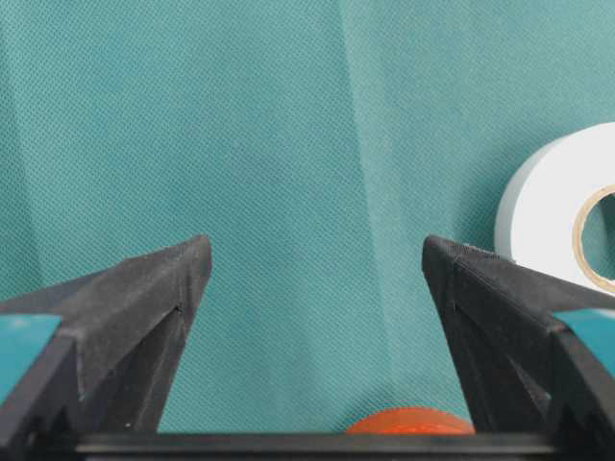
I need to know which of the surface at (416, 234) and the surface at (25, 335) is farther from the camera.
The more distant is the surface at (416, 234).
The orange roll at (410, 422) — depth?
About 8 inches.
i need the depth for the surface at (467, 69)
Close to 8 inches.
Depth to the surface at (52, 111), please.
Roughly 8 inches.
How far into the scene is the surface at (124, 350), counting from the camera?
Somewhere near 4 inches.
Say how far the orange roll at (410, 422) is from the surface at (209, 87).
Approximately 5 inches.
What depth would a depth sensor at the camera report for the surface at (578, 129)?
I'd say 8 inches.
